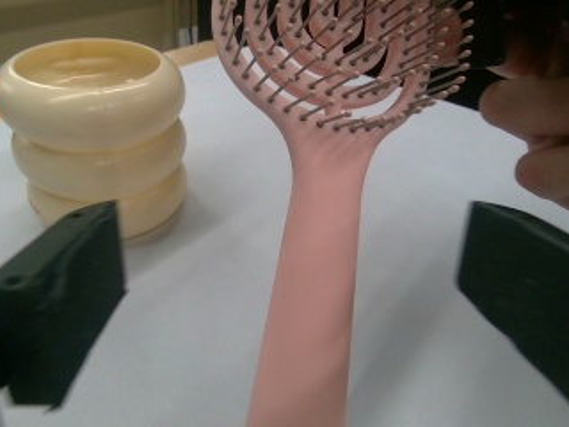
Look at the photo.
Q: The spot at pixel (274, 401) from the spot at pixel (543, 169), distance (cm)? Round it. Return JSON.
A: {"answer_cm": 12}
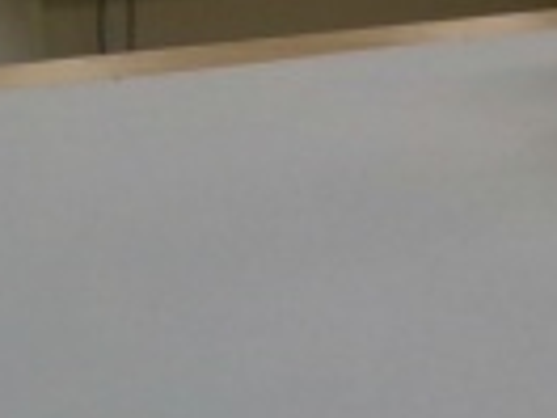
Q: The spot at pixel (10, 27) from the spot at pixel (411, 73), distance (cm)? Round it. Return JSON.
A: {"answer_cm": 146}
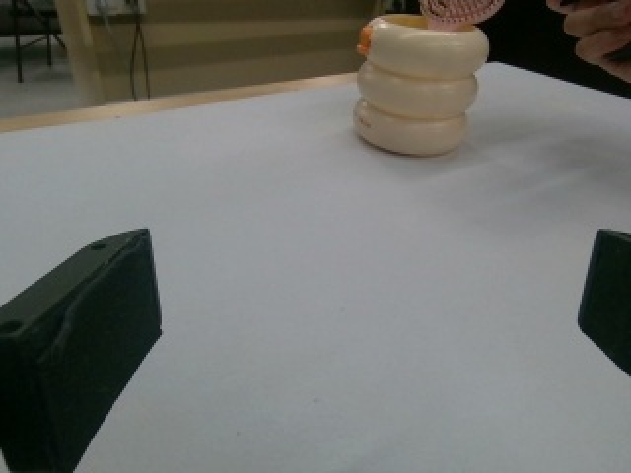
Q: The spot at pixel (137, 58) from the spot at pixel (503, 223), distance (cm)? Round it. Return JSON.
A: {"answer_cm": 147}
